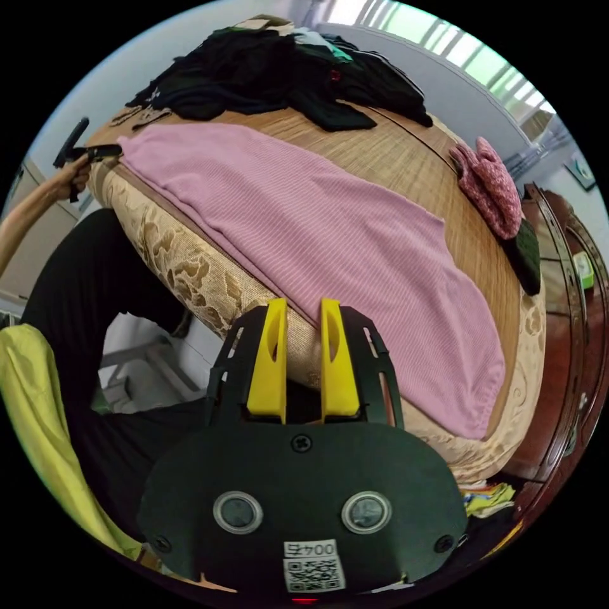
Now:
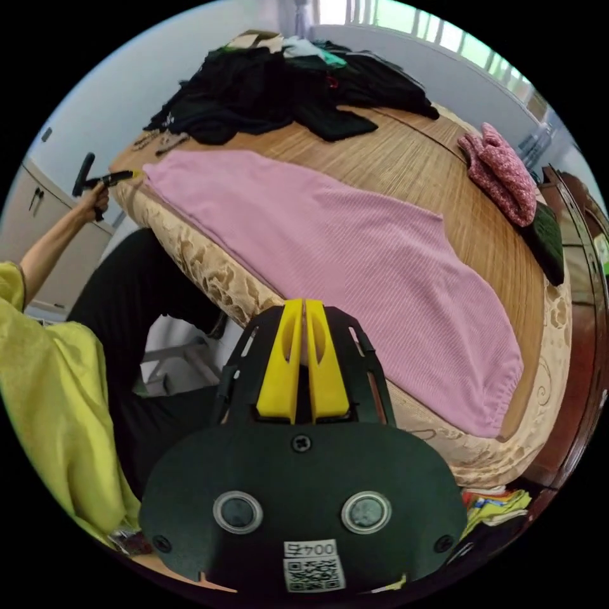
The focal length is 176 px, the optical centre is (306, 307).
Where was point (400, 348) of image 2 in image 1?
[405, 355]
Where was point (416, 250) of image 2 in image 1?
[421, 251]
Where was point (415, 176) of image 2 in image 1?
[413, 178]
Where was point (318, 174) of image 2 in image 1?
[319, 157]
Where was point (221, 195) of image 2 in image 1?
[204, 166]
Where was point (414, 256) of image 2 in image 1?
[419, 258]
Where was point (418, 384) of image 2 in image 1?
[420, 391]
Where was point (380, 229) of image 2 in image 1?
[387, 225]
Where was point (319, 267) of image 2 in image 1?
[322, 260]
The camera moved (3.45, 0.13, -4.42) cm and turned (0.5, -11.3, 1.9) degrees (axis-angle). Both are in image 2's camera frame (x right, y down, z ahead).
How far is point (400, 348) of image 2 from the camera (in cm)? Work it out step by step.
In image 1: (405, 355)
Lens distortion: too large to triangulate
Estimated depth ≈ 20.6 cm
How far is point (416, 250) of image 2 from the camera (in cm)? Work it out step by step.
In image 1: (421, 251)
Lens distortion: too large to triangulate
Estimated depth ≈ 21.2 cm
